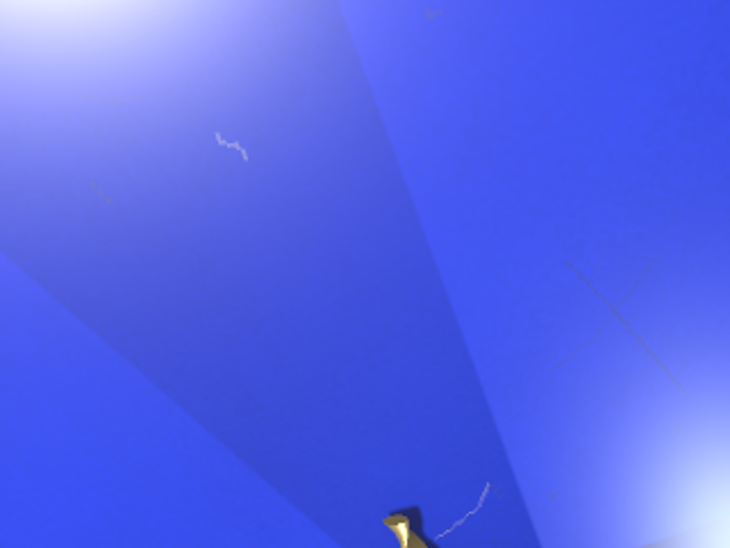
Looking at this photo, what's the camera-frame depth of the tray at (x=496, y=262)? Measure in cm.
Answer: Around 8.8cm
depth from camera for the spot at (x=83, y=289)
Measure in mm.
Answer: Around 96mm
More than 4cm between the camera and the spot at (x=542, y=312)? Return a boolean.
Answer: True
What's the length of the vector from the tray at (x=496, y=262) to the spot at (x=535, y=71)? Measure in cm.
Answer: Around 1.9cm
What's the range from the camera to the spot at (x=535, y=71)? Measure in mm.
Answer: Around 79mm
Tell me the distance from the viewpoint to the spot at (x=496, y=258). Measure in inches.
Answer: Around 3.5in
